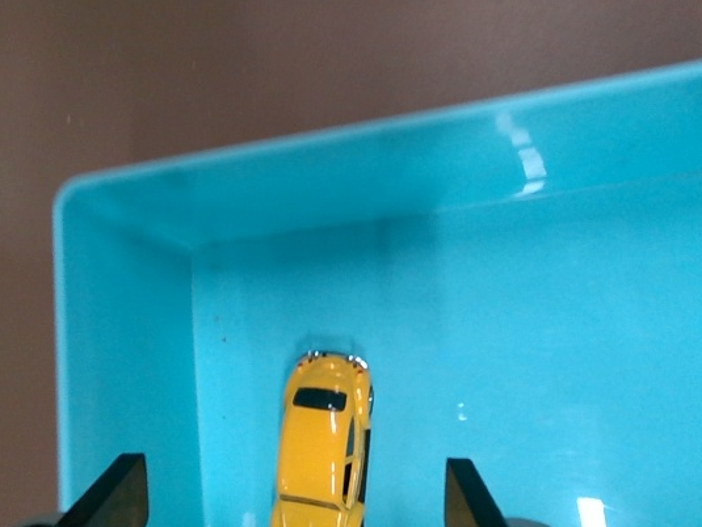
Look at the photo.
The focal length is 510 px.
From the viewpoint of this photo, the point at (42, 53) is 359 millimeters away.
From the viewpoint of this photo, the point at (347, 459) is 252 millimeters away.
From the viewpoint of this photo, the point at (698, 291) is 254 millimeters away.
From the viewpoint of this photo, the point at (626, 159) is 244 millimeters away.
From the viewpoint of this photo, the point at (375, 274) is 288 millimeters away.
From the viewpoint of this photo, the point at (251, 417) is 290 millimeters away.
